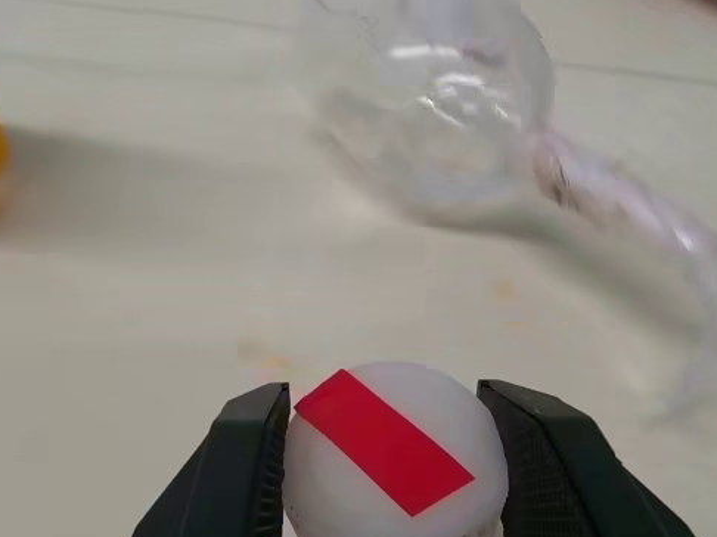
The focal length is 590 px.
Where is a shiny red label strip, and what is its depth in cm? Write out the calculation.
Location: (396, 455)
Endpoints: (360, 468), (405, 419)
Apparent size = sqrt((405 - 360)^2 + (468 - 419)^2) = 67 px
Actual size ≈ 1.0 cm
Distance from the camera = focal length * actual size / apparent size = 590 * 1.0 / 67 = 8.8 cm
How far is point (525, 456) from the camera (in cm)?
7.8
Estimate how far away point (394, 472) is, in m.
0.08
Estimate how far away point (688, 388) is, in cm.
16.4
